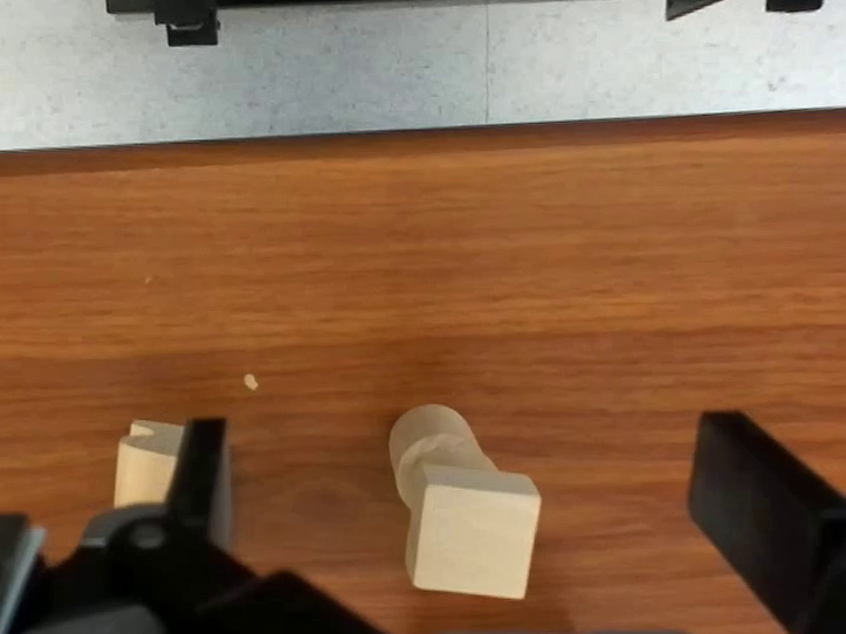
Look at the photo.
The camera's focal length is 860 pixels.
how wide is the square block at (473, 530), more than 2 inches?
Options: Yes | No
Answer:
No
